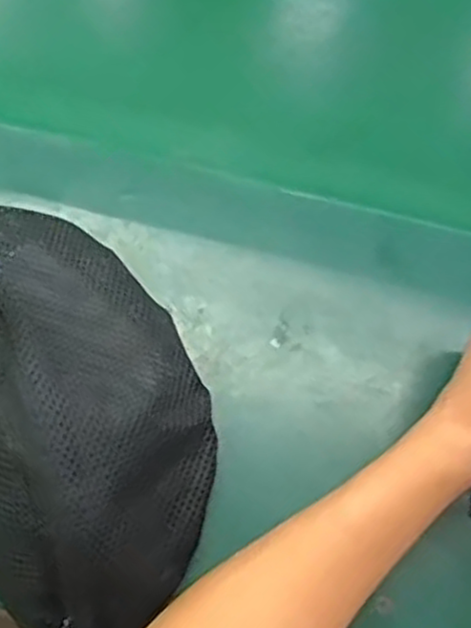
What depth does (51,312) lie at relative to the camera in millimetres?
419

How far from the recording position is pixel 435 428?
0.392m

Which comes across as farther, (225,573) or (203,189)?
(203,189)

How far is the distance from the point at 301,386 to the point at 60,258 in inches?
6.46

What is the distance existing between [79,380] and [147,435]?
0.152 feet

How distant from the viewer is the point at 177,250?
0.487 meters

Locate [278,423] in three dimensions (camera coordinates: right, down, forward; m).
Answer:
(0.024, 0.065, 0.455)

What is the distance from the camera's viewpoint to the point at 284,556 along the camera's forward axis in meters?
0.369

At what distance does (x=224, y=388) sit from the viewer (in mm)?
458

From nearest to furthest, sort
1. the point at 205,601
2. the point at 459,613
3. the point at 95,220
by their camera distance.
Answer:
the point at 205,601
the point at 459,613
the point at 95,220

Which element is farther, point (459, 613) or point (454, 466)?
point (459, 613)

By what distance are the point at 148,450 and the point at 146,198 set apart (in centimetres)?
18.3

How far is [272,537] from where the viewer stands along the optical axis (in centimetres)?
37.8

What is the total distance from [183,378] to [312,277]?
11.3cm

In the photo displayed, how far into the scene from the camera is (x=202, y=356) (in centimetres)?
46.5

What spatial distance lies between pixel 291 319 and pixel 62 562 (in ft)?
0.667

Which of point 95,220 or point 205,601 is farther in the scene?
point 95,220

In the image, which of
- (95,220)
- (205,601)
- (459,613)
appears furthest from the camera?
(95,220)

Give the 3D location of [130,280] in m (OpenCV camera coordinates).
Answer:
(-0.065, -0.020, 0.461)

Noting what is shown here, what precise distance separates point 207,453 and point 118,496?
6.2 centimetres

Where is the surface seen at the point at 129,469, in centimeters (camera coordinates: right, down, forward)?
(-5.5, 8.0, 38.8)

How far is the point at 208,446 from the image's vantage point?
1.404 feet

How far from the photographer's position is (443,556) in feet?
1.446
